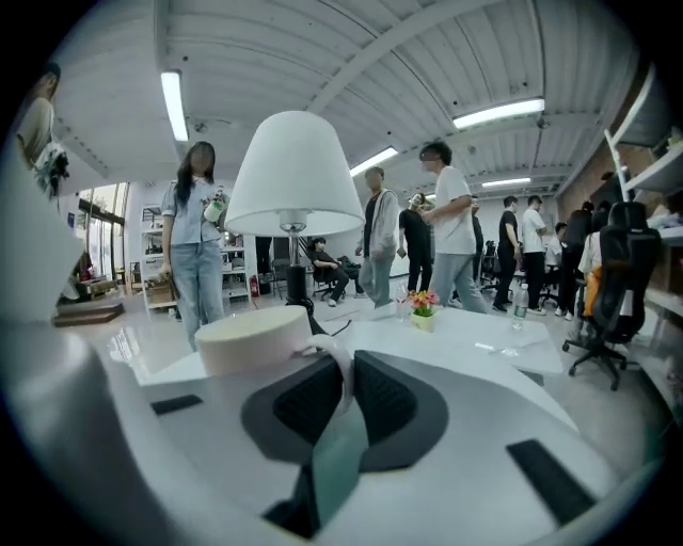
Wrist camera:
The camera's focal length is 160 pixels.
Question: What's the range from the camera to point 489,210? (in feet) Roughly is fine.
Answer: approximately 13 feet

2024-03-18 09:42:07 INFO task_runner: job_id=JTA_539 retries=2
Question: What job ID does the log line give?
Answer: The job ID is JTA_539.

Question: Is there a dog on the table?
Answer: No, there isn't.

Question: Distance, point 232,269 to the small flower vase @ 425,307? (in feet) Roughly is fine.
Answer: approximately 11 feet

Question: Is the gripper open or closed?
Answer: It looks closed on the mug's handle.

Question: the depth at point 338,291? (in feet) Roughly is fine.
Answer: approximately 9 feet

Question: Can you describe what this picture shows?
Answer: A fisheye view from a gripper shows a pale mug, a white-shaded lamp and a small pot of flowers on white tables, with many people standing around a bright workshop-like room.

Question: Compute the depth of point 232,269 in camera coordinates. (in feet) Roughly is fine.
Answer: approximately 9 feet

